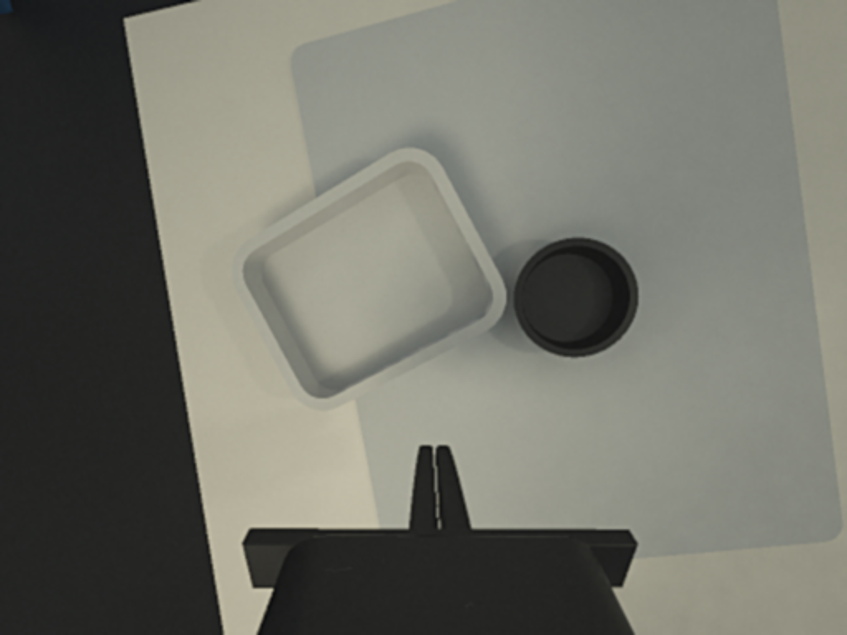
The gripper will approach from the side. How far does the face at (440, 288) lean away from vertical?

90°

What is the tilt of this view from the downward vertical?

7°

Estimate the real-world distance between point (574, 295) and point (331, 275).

15.6 cm

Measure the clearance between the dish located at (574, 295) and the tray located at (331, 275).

0.6 cm

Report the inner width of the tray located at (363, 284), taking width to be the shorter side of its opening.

10.1 cm

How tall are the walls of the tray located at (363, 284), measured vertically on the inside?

2.0 cm

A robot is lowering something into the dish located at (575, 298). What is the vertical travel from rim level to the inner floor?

1.4 cm

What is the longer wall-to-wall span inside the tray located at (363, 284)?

12.9 cm

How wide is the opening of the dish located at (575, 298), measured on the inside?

6.1 cm

